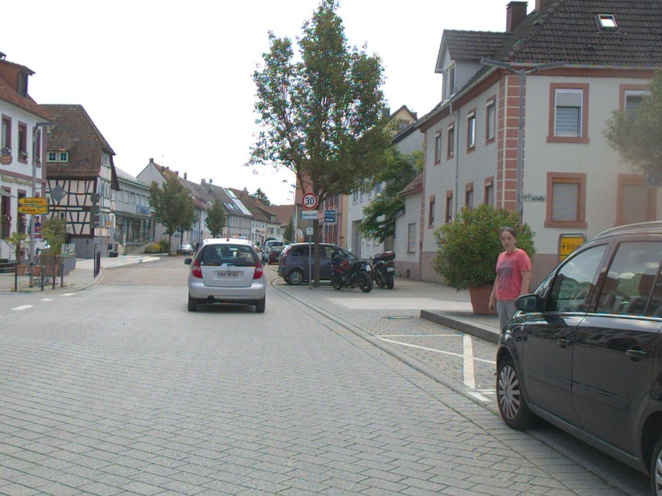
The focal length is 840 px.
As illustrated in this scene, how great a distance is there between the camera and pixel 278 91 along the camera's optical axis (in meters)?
29.8

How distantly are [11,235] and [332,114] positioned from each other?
2077 centimetres

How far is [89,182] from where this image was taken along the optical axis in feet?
223

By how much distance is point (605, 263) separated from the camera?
18.4 feet

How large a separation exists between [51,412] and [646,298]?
16.2 ft

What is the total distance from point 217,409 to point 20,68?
135 ft

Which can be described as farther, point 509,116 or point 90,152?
point 90,152

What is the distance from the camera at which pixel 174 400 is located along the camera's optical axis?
801 cm

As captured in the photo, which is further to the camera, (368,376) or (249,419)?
(368,376)

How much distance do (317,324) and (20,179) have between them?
30908 millimetres

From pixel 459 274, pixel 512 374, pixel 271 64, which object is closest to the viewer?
pixel 512 374

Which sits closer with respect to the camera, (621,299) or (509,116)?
(621,299)

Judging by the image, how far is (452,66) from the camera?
35825mm

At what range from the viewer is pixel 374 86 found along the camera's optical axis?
30.0 meters

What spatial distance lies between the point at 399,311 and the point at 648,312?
45.3ft

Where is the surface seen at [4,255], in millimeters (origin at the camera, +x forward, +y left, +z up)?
(40360, 16088, -350)

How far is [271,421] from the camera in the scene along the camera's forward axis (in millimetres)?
7073

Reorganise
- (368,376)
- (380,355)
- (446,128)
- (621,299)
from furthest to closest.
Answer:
(446,128) → (380,355) → (368,376) → (621,299)

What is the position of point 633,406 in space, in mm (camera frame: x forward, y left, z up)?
(4893, -1728, -867)

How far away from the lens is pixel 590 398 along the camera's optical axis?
5428mm

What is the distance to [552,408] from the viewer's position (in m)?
6.25

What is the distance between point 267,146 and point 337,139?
9.45 feet

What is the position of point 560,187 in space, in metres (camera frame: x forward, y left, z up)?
(27.90, -7.53, 1.89)
